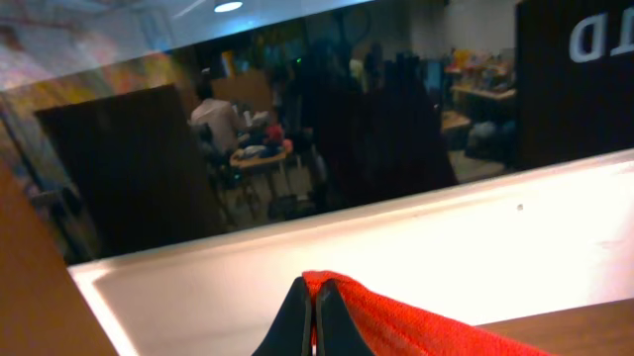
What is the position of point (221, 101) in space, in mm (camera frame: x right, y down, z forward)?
(-211, -169, 702)

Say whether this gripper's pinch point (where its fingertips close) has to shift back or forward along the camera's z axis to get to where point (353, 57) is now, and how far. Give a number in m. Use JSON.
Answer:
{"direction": "forward", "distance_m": 0.573}

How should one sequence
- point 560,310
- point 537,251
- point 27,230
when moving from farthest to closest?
point 560,310
point 537,251
point 27,230

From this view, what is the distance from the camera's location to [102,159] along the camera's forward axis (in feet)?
2.464

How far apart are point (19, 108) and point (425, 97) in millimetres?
899

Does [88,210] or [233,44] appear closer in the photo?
[233,44]

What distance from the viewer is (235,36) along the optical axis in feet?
2.150

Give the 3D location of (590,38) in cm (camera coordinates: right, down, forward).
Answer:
(56.0, -28.9, 65.3)

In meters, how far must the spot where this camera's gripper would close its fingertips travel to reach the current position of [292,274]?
0.716

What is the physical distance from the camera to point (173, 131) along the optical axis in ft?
2.381

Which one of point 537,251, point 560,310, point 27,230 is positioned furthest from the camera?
point 560,310

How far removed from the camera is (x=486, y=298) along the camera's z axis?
81.7cm

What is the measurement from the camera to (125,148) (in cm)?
74.1

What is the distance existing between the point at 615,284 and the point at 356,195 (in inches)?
27.65

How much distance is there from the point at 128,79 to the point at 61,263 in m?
0.439

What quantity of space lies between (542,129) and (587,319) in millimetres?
500

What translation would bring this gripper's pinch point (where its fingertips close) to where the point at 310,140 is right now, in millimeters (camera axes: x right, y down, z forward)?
(-15, -119, 636)

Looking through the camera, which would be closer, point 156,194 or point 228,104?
point 228,104

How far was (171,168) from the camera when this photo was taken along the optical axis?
757 millimetres

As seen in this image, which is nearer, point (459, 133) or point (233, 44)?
point (233, 44)

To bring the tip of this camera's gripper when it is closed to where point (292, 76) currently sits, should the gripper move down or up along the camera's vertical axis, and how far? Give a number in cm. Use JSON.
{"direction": "up", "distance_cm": 25.1}

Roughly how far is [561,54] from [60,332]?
121.0 cm

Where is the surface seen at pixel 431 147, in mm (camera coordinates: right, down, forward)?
(260, -71, 735)

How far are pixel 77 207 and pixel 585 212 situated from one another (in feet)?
3.992

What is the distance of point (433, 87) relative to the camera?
689mm

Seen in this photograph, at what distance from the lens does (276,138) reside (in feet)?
2.393

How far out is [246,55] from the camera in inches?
26.32
